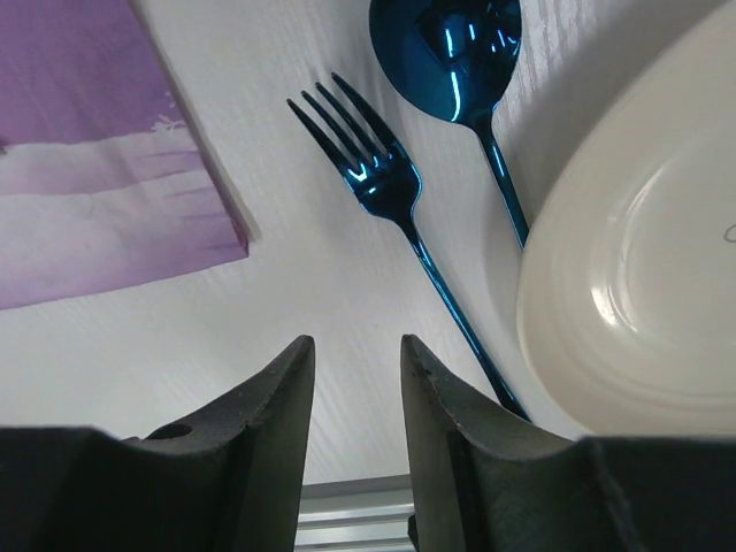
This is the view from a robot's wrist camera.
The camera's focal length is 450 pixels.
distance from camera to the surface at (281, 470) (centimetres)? The camera is 8.6cm from the surface at (281, 470).
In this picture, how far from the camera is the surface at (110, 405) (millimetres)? I'd say 248mm.
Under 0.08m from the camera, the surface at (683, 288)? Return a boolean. false
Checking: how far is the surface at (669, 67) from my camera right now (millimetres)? 132mm.
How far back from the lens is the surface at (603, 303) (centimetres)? Its depth is about 17.7cm.
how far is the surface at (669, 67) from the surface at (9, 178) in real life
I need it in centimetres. 23.0cm
